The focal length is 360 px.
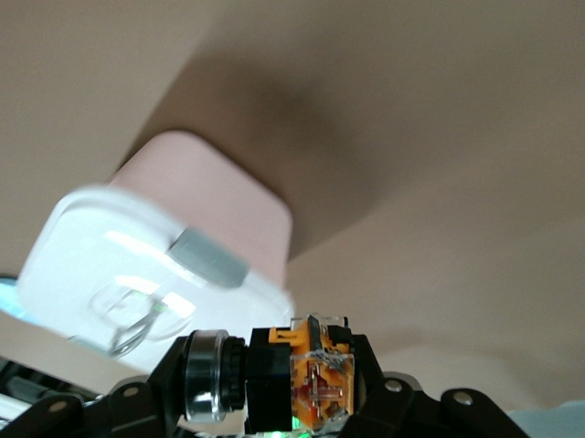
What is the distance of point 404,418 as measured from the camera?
0.10 metres

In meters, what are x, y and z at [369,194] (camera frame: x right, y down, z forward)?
(0.086, -0.029, 0.406)

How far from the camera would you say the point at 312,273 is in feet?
1.75

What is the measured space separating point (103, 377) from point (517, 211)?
127.1 cm

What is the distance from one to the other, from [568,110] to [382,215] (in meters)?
0.20

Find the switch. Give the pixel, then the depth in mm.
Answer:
[306, 376], 130 mm

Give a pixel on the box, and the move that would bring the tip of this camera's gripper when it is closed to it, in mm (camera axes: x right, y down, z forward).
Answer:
(164,255), offset (-96, -30, 129)

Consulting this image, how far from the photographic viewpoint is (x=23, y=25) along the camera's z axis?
33.7 cm

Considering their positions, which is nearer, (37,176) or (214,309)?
(214,309)

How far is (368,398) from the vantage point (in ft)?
0.35

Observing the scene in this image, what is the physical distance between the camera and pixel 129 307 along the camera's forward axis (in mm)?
384

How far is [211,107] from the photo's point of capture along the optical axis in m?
0.36

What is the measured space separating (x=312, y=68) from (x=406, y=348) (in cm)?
52.6

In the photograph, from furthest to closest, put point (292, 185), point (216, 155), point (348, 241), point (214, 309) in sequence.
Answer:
point (348, 241)
point (292, 185)
point (216, 155)
point (214, 309)

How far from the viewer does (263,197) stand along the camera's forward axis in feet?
1.35

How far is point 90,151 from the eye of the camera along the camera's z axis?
1.433ft

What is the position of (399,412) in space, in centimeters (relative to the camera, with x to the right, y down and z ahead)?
(2.9, 5.3, 9.7)

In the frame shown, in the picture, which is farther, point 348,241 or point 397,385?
point 348,241

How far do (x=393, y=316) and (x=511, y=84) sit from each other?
39.0 cm
